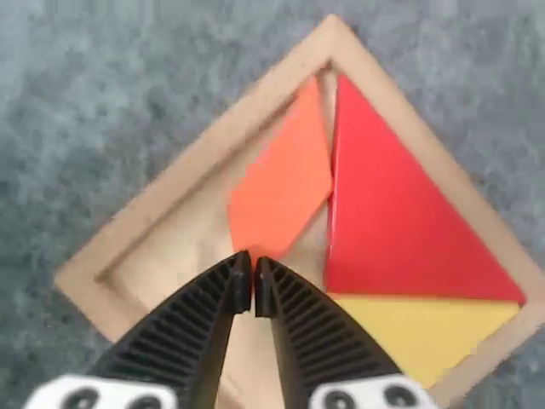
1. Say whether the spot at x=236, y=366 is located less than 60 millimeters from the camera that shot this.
No
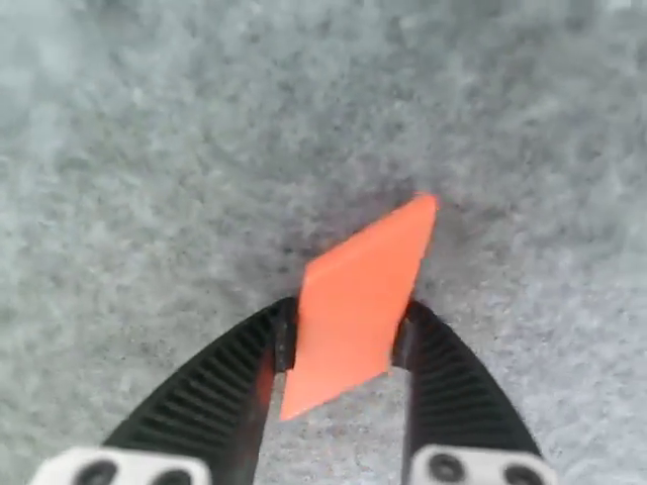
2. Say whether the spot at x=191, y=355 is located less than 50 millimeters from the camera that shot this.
No
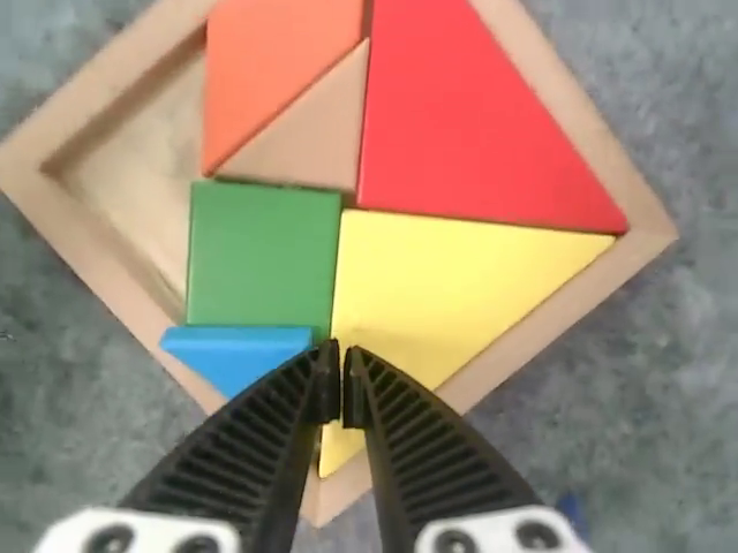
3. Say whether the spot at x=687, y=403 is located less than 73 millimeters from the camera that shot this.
No
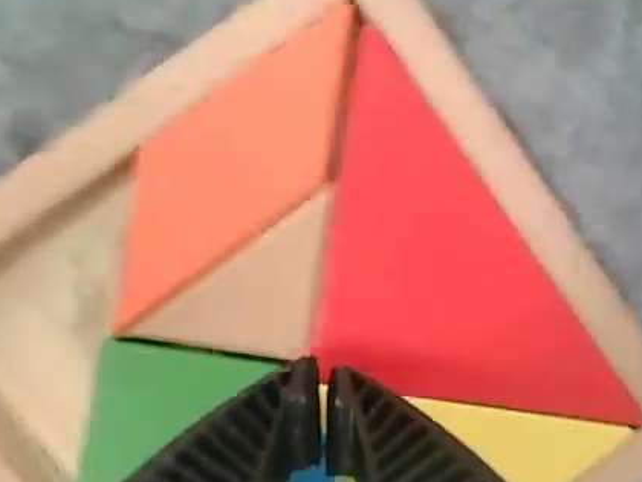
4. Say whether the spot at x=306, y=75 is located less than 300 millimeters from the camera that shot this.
Yes
